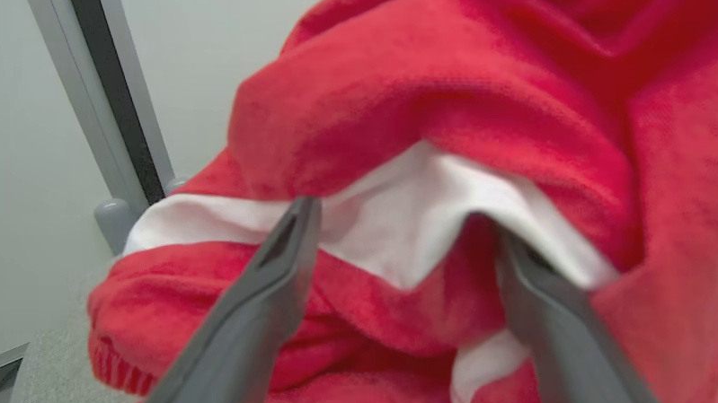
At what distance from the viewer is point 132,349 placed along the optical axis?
11.7cm

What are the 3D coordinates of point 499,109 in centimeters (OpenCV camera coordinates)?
(2.7, -1.8, 8.2)

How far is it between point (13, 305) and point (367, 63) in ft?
2.12

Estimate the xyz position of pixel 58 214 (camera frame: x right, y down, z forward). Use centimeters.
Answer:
(-34.5, 1.5, 53.8)

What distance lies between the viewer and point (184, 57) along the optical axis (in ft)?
1.69

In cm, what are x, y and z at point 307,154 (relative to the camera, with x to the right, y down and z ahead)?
(-1.2, -1.1, 10.5)

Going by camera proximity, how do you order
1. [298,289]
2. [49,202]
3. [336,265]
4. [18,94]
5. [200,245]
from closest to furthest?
[298,289] → [336,265] → [200,245] → [18,94] → [49,202]

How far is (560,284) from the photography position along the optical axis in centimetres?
7.6

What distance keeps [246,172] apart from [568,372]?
0.10m

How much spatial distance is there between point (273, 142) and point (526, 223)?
63 millimetres

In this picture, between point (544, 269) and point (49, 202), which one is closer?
point (544, 269)

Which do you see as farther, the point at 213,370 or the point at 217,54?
the point at 217,54

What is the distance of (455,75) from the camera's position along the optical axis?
0.270 feet

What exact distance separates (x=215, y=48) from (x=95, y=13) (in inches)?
4.67

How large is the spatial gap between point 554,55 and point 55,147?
0.55 m

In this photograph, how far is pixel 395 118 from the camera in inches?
3.63

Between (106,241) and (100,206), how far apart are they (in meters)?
0.05

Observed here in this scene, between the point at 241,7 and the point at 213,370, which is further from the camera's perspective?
the point at 241,7

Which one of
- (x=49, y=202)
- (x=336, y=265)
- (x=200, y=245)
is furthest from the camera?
(x=49, y=202)

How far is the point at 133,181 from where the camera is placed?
56.8cm

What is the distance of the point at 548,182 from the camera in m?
0.08

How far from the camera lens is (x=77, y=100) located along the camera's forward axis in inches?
19.21

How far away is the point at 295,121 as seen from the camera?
103 mm
